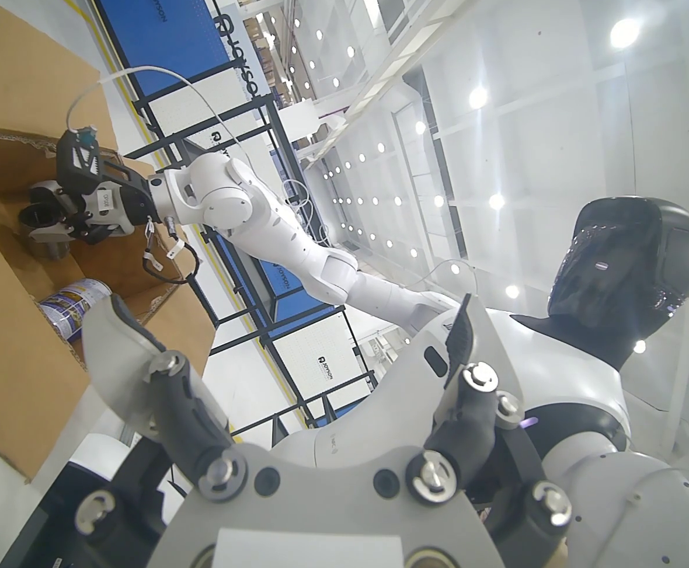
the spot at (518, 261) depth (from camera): 5.35 m.
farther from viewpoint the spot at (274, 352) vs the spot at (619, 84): The spot at (619, 84).
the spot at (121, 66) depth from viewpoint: 2.38 m.
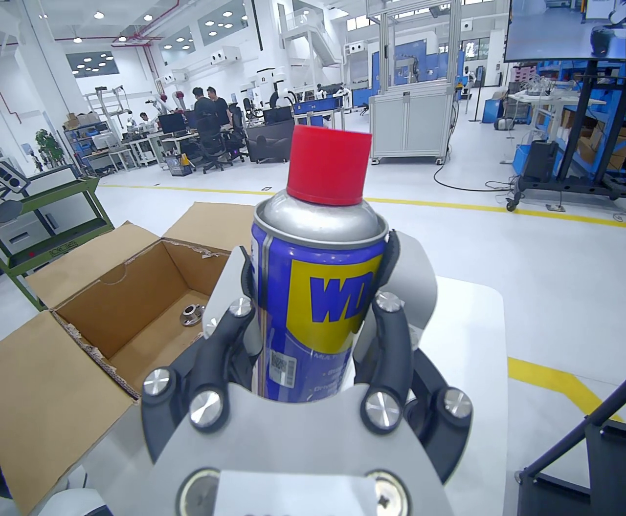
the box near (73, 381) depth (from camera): 0.25 m.
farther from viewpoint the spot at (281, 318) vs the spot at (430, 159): The spot at (430, 159).
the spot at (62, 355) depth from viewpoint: 0.28 m.
